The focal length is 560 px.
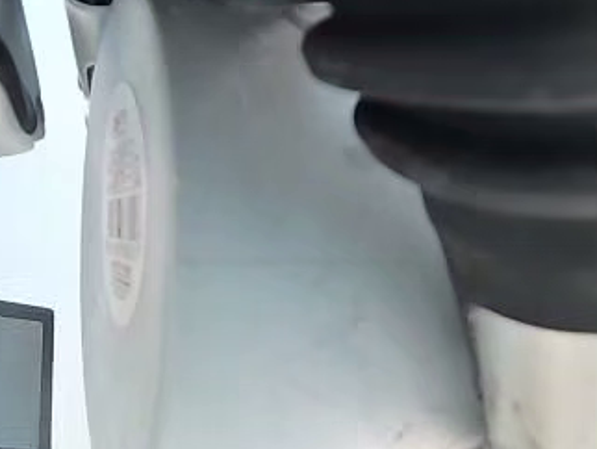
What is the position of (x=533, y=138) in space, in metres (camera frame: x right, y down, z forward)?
(0.025, -0.009, 0.062)

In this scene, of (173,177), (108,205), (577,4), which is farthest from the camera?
(108,205)

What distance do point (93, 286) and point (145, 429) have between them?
3.8 centimetres

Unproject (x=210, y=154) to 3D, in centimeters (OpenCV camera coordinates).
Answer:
(-1.2, -1.0, 7.5)

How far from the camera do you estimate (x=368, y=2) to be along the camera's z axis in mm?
61

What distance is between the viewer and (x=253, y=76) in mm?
79

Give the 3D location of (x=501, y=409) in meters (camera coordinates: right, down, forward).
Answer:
(0.029, 0.026, 0.087)

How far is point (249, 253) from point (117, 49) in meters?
0.046

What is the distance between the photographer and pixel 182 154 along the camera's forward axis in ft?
0.243

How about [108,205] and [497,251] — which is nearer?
[497,251]

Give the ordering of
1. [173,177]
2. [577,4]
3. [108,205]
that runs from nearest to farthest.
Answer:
[577,4], [173,177], [108,205]

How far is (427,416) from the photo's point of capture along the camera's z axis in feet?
0.295

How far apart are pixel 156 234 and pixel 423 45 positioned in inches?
1.68

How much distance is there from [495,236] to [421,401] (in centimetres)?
3.2

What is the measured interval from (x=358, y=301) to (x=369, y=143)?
0.023 metres

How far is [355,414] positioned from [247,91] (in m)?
0.049

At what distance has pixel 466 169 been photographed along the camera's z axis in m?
0.064

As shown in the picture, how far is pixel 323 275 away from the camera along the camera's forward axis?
0.079m

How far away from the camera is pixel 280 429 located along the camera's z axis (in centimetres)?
8.3

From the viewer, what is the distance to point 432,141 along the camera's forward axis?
0.218 ft

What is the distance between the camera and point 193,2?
83 millimetres

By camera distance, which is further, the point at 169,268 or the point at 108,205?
the point at 108,205
